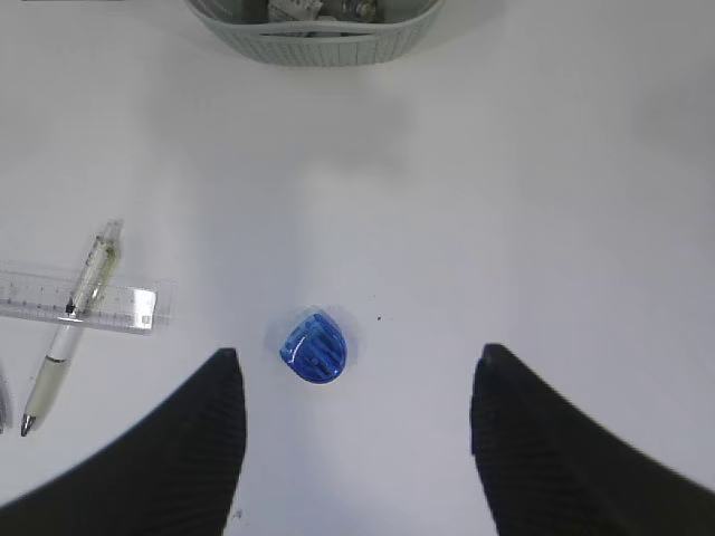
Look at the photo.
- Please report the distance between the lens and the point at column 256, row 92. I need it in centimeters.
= 37.3
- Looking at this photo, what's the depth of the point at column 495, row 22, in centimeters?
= 37.3
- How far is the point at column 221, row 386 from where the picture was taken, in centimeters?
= 10.0
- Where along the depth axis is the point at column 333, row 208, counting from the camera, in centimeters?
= 37.0
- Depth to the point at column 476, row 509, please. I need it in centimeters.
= 36.4
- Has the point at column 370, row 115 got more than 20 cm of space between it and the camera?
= yes
